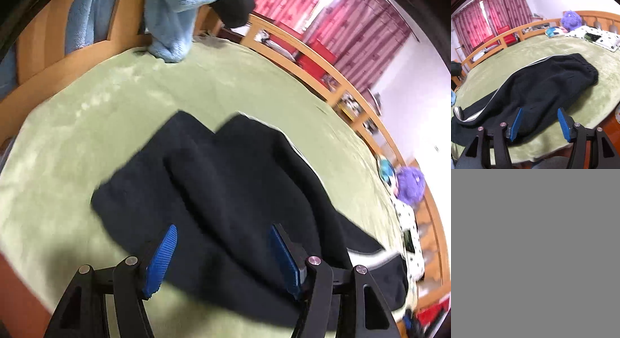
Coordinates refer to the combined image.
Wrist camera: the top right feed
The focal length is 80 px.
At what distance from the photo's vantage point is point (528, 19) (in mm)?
1865

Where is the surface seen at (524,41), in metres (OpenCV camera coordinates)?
(-0.151, -0.589, 0.987)

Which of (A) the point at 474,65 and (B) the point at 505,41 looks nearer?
(A) the point at 474,65

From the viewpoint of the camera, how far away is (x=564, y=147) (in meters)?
0.149

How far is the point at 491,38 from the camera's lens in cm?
172.9

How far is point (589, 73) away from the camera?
20.8 centimetres

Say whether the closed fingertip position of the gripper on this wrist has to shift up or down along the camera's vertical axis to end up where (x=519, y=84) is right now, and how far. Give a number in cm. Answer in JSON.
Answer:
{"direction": "up", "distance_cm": 4.2}

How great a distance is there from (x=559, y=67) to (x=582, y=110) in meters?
0.158

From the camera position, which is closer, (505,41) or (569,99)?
(569,99)

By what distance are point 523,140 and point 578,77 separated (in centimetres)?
23.2

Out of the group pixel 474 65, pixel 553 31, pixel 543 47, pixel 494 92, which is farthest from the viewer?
pixel 474 65

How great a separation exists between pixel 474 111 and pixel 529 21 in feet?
8.607

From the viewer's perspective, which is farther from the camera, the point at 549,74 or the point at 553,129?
the point at 549,74

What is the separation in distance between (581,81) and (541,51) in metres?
0.460

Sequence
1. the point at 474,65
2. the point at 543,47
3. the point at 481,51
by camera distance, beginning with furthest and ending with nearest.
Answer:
the point at 481,51 > the point at 474,65 > the point at 543,47

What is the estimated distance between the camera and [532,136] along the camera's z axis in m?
0.184

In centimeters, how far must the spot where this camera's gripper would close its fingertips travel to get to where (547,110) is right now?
7.1

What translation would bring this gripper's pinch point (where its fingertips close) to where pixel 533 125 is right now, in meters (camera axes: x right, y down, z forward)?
(-0.014, 0.053, 0.045)

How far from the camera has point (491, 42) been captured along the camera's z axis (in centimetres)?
89.6

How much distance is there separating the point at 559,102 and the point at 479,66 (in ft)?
3.776

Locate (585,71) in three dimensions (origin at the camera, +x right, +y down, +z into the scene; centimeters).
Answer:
(15.7, -4.2, 21.9)

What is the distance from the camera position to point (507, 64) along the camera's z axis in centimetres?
58.9

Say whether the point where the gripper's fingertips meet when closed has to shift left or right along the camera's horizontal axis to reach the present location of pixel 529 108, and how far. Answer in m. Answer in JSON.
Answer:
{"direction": "left", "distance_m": 0.024}

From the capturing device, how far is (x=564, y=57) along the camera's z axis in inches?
10.81

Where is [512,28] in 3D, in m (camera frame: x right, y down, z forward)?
(-0.693, -1.643, 1.870)

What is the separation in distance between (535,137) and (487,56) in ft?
4.030

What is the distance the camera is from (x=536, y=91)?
0.816ft
